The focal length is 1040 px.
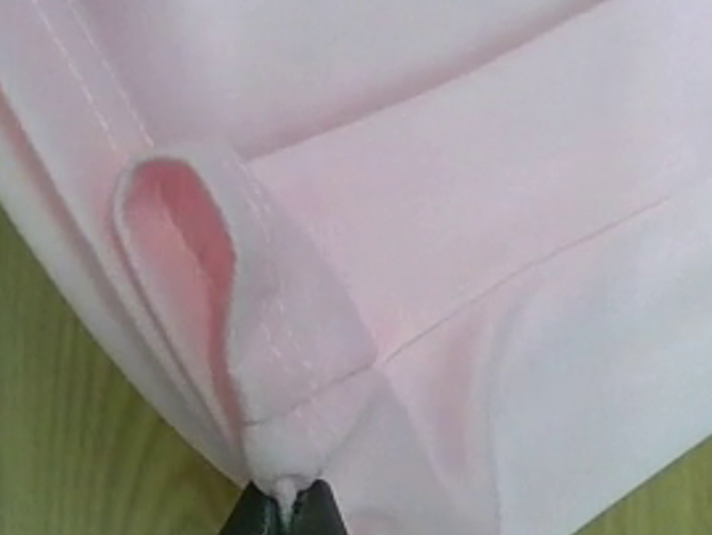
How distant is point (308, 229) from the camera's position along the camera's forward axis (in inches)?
7.95

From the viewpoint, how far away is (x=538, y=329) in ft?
0.695

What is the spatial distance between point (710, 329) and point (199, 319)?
12.7 cm

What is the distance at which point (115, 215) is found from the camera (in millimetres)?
135

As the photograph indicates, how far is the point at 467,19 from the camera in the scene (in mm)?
211

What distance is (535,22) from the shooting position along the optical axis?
214mm

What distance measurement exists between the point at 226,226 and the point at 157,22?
7.9cm

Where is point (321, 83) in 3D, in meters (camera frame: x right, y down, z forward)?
(-0.007, -0.035, 0.207)

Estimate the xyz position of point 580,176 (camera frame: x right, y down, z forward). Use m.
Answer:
(0.045, -0.018, 0.215)

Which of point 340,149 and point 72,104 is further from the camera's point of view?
point 340,149

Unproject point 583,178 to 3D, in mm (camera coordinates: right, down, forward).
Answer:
(46, -18, 215)

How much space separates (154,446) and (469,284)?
7.1 centimetres

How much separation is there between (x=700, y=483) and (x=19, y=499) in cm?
14.7

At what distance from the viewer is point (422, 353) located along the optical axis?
0.676ft

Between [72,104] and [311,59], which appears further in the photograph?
[311,59]

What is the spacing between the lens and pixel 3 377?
0.645ft

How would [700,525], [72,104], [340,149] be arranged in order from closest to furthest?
[72,104]
[340,149]
[700,525]

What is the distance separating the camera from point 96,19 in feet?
0.647

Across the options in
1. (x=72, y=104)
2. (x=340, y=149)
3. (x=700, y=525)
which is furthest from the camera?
(x=700, y=525)

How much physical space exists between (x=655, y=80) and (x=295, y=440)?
4.63 inches

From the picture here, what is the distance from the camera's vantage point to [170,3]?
0.655 ft
